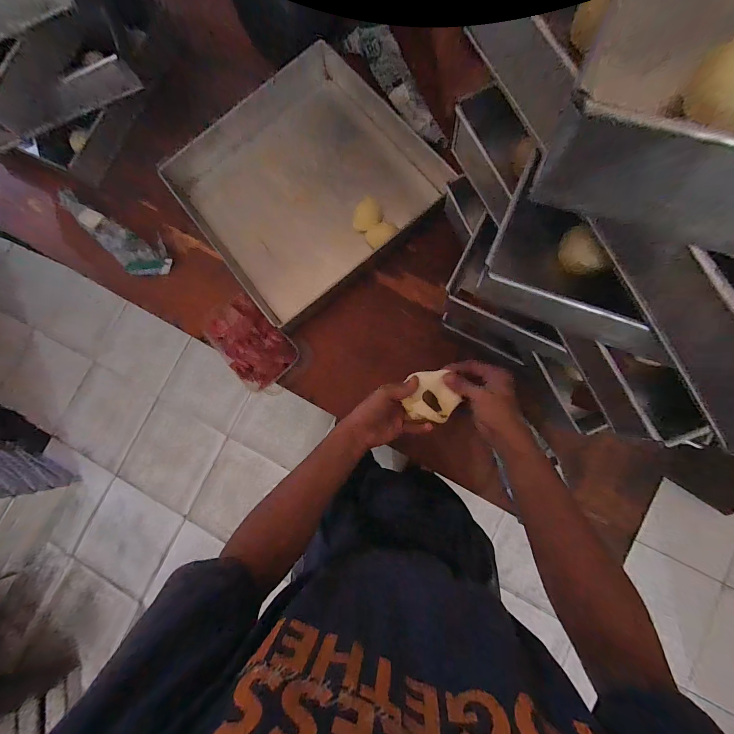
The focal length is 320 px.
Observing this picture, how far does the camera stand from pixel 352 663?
220 millimetres

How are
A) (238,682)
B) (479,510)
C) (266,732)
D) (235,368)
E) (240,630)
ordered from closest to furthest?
(266,732) → (238,682) → (240,630) → (235,368) → (479,510)

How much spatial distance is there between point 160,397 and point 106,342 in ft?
1.36

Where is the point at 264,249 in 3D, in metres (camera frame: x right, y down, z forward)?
(-0.208, -0.240, 0.643)

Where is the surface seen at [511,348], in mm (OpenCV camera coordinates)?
(227, -29, 499)

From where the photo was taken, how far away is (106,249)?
26.06 inches

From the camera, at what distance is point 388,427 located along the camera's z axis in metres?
0.42

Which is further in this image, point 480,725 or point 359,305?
point 359,305

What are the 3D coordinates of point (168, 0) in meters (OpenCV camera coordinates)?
(-0.416, -0.765, 0.660)

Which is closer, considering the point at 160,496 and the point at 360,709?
the point at 360,709

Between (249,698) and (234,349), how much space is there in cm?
48.9

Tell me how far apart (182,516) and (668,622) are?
207.2 cm

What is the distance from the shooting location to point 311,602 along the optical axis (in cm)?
28.1

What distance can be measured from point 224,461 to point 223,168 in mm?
1217

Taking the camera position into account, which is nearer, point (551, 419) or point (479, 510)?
point (551, 419)

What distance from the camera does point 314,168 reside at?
63.9 centimetres

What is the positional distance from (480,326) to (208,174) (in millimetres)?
616

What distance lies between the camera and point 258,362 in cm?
57.5

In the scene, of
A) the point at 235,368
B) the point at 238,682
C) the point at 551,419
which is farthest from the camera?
the point at 235,368

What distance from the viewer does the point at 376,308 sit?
1.989 feet

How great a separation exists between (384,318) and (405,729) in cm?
52.0

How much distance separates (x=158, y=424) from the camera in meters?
1.54

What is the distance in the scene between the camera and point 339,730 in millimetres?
177
